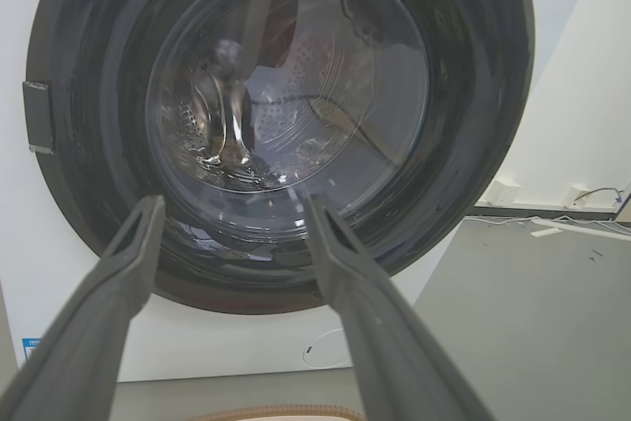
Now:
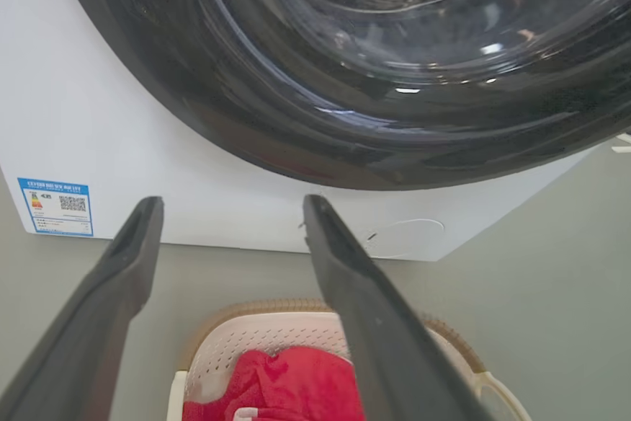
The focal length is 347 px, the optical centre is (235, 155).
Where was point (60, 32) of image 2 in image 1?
[67, 237]
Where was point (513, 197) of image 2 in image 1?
[417, 296]
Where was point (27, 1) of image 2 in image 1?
[48, 224]
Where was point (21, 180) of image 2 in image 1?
[25, 340]
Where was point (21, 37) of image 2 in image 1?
[43, 243]
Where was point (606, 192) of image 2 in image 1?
[532, 272]
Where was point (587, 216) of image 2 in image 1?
[518, 298]
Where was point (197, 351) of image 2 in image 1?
out of view
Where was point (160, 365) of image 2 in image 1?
out of view
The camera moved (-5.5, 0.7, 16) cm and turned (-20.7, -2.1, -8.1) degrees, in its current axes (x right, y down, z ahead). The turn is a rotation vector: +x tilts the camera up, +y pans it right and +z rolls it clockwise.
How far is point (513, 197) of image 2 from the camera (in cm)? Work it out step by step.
Same point in image 1: (417, 296)
Lens distortion: too large to triangulate
Depth: about 40.8 cm
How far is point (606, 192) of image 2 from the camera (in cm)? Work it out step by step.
Same point in image 1: (532, 272)
Lens distortion: too large to triangulate
Depth: about 67.6 cm
